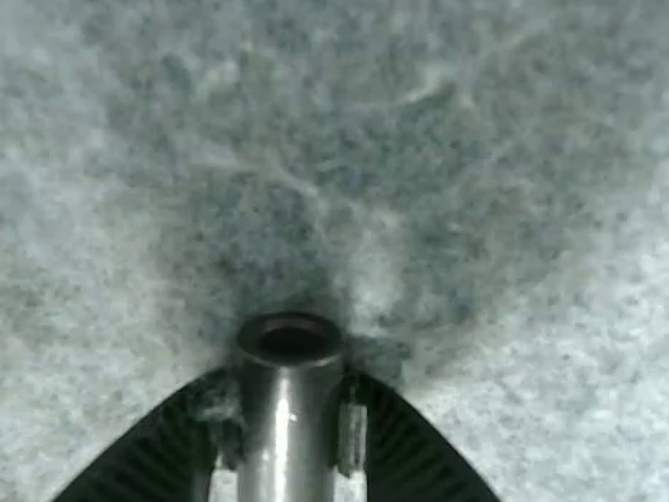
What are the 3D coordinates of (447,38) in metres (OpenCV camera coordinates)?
(0.019, -0.037, 0.114)

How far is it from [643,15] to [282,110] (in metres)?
0.06

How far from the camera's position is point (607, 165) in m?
0.12

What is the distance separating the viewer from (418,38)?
0.11m

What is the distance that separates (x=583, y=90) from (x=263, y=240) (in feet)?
0.21

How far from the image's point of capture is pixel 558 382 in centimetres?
14.4

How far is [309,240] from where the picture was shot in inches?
5.13

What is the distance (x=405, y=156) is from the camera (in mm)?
123

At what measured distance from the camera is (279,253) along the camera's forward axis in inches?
5.17

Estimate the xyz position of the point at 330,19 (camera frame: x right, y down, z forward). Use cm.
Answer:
(-0.1, -3.9, 11.2)

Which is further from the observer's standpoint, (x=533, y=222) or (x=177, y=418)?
(x=533, y=222)

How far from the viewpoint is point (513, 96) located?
4.65 inches

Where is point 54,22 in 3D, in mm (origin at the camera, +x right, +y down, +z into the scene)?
(-48, -39, 113)

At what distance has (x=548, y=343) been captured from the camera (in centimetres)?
14.0

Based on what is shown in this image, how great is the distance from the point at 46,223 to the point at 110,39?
3.9cm

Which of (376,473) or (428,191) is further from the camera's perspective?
(428,191)

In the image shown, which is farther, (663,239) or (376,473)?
(663,239)

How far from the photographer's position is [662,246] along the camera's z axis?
0.13 metres

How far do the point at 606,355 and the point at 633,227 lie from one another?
0.096ft

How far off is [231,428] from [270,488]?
0.01 metres

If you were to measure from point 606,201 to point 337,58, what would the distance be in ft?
0.19
